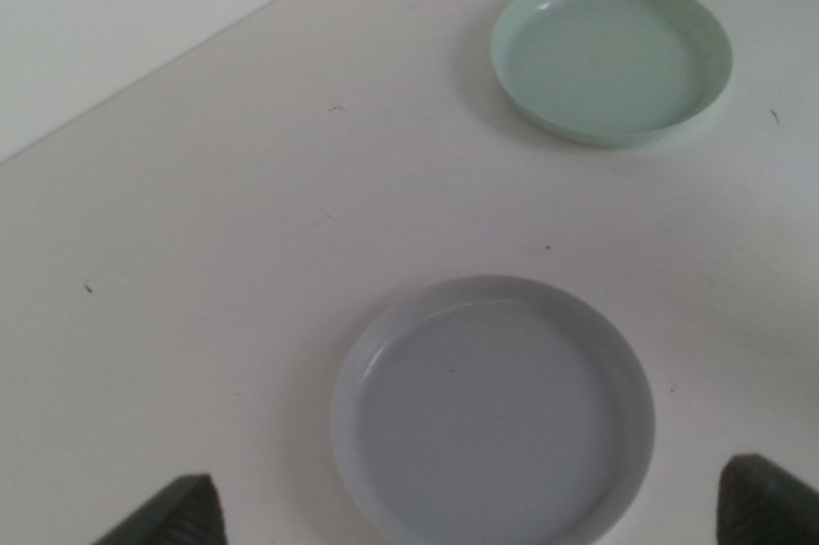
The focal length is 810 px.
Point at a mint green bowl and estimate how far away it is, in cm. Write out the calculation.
Location: (612, 65)
Edge pixels: (496, 73), (730, 73)
Span in the image = 730 − 496 = 234 px
Actual span ≈ 18.8 cm
Depth = focal length × actual span ÷ span in the image = 810 × 18.8 ÷ 234 = 65.1 cm
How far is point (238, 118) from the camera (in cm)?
66.5
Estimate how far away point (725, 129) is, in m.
0.633
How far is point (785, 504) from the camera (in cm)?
9.9
